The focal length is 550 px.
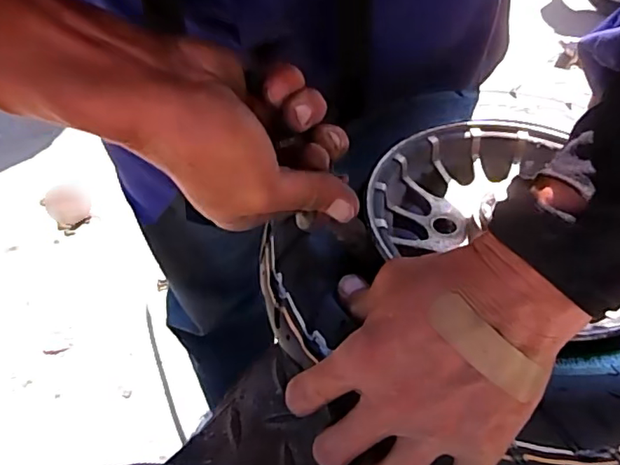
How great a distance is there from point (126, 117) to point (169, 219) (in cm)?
46.9

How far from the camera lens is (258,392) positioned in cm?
35.6

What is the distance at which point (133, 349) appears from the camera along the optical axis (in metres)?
1.237

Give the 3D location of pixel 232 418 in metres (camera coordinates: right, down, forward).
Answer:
(-0.047, 0.115, 0.343)

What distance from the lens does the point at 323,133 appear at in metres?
0.322

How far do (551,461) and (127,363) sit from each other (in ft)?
3.592

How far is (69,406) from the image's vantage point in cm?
114.8

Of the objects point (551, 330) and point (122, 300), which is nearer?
point (551, 330)

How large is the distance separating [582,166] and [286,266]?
18.9 centimetres

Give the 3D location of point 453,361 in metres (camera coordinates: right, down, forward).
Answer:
(0.068, 0.061, 0.252)

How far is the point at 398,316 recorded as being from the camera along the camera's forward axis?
0.266 meters

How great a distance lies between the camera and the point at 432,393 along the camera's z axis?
0.254m

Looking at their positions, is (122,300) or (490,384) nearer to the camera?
(490,384)

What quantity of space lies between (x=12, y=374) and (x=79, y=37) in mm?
1136

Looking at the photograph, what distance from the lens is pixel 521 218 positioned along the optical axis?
0.816 ft

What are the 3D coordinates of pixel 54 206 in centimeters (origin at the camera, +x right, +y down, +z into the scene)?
(-68.3, -6.6, 158.6)

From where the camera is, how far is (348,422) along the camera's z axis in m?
0.271

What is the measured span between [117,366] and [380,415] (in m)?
1.068

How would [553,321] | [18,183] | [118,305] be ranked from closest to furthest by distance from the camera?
[553,321]
[118,305]
[18,183]

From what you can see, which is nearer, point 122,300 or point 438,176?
point 438,176

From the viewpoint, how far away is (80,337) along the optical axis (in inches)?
50.37

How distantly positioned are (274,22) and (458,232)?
0.676 ft

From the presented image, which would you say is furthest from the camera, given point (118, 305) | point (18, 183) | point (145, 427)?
point (18, 183)
